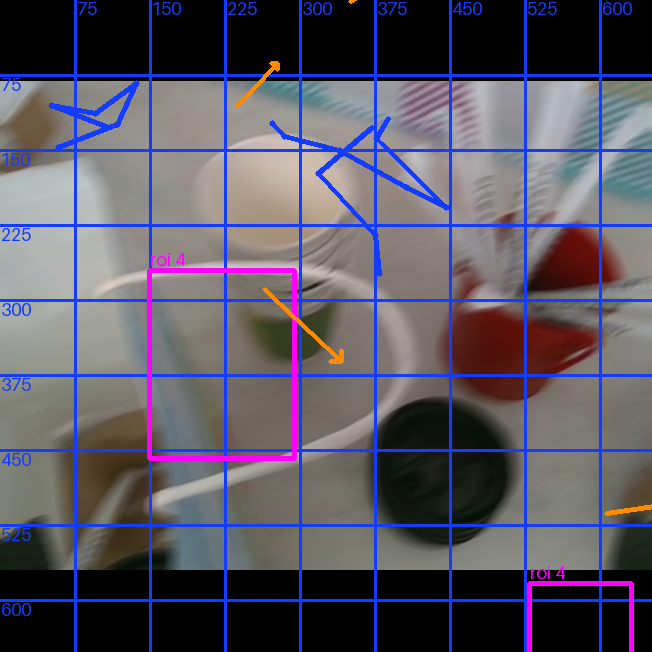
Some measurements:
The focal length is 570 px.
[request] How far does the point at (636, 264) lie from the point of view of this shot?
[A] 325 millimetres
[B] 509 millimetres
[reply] B
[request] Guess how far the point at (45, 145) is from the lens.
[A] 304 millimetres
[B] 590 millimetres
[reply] B
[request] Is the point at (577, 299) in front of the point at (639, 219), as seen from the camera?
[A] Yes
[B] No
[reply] A
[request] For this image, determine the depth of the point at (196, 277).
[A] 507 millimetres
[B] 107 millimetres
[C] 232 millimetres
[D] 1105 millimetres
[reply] A
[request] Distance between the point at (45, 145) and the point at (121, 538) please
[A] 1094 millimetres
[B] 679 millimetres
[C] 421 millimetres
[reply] C
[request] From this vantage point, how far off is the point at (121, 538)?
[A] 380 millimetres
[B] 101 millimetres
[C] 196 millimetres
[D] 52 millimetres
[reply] A
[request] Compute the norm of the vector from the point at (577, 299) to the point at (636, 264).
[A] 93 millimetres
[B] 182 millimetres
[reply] B
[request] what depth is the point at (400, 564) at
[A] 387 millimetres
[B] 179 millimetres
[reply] A
